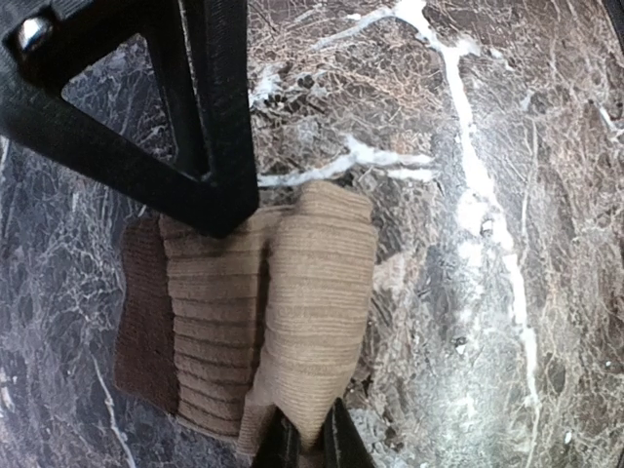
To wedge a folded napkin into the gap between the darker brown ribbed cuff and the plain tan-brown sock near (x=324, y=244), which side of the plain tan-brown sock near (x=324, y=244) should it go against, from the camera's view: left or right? left
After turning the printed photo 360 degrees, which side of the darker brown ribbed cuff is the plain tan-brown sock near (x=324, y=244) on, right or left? right
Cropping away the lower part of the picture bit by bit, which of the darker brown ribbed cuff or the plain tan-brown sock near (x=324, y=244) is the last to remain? the plain tan-brown sock
